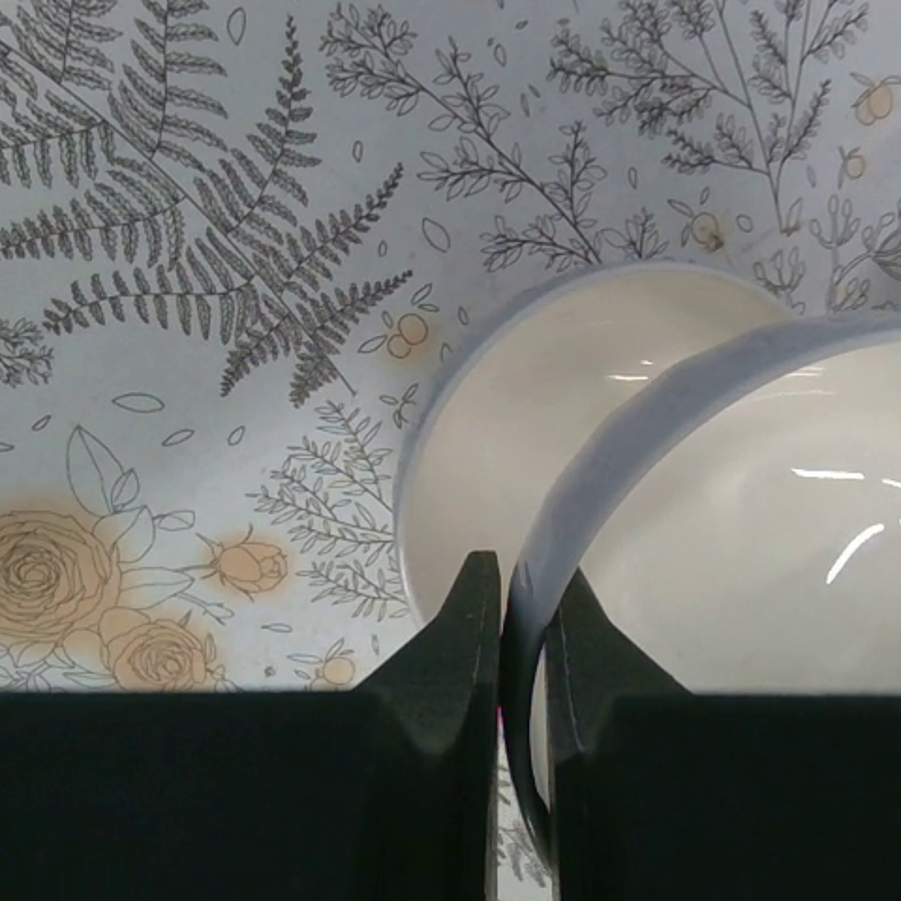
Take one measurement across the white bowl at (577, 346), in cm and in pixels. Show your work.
Actual size ~ 12.0 cm
Edge pixels: (396, 535), (690, 267)
Size in pixels = sqrt((690 - 396)**2 + (535 - 267)**2) = 398 px
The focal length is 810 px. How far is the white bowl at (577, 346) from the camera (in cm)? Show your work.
Depth = focal length * actual size / size in pixels = 810 * 12.0 / 398 = 24.4 cm
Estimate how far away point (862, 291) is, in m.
0.268
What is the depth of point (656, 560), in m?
0.163
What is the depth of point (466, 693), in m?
0.080
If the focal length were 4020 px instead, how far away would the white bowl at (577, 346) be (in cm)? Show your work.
Depth = focal length * actual size / size in pixels = 4020 * 12.0 / 398 = 121.2 cm
